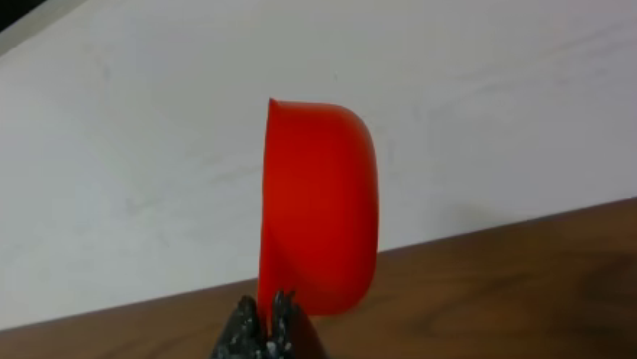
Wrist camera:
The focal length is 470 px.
> Estimate how far the surface at x=543, y=311 lies from the white wall @ x=378, y=51 in the physical scene. I need it in m. Answer in JSON.
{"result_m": 0.24}
> Could you estimate how far the white wall @ x=378, y=51 is from the camera in m? Answer in JSON.
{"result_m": 0.40}
> I'd like the distance from the camera to the surface at x=543, y=311. I need it in m. Answer in JSON.
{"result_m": 0.39}
